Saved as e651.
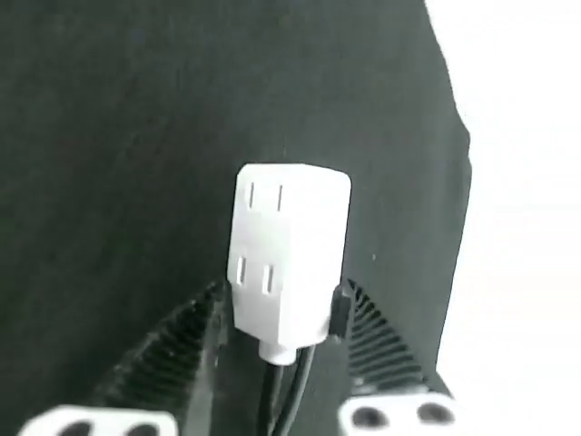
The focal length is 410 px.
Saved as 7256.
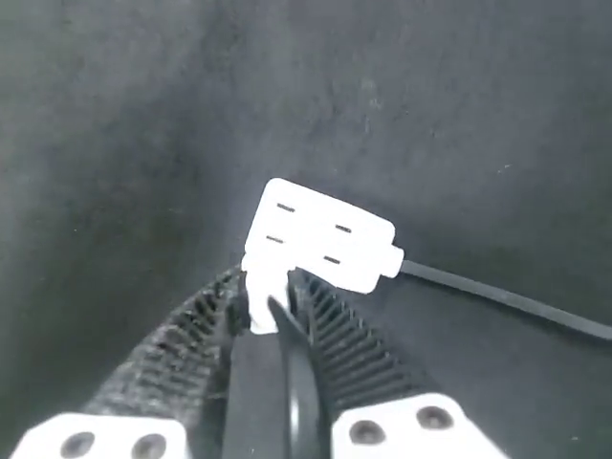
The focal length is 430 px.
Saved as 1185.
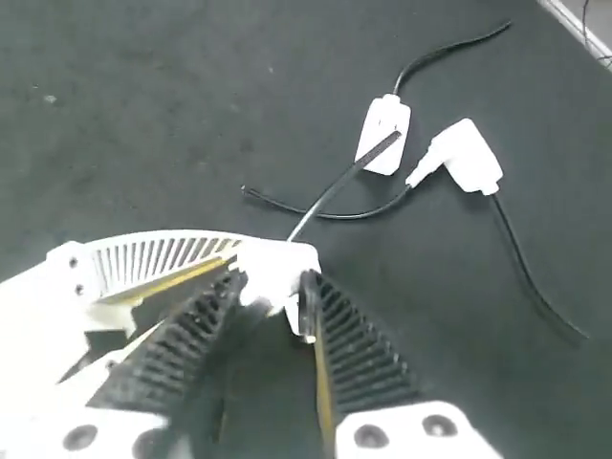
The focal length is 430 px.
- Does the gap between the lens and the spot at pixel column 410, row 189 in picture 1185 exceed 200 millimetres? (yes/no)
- yes
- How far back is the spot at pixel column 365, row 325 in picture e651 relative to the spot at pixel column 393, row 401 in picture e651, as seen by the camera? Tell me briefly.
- Around 23 millimetres deeper.
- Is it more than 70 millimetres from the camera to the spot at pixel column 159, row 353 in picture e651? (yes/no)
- yes
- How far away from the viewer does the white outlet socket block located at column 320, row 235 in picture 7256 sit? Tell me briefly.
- It's about 152 millimetres away.
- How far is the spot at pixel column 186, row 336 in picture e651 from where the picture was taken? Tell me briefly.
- Somewhere near 96 millimetres.
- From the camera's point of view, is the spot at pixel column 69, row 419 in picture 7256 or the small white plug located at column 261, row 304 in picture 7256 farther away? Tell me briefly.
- It would be the small white plug located at column 261, row 304 in picture 7256.
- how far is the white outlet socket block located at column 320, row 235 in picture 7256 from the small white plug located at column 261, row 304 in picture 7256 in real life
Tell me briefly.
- It's about 40 millimetres.
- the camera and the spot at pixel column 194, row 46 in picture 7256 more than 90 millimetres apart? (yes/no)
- yes
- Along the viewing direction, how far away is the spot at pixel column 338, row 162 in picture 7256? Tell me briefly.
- It's roughly 170 millimetres from the lens.
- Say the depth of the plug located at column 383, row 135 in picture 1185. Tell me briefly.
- Maybe 294 millimetres.
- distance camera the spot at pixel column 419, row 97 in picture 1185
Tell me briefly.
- I'd estimate 324 millimetres.
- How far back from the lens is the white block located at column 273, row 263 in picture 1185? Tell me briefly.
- Its depth is about 128 millimetres.
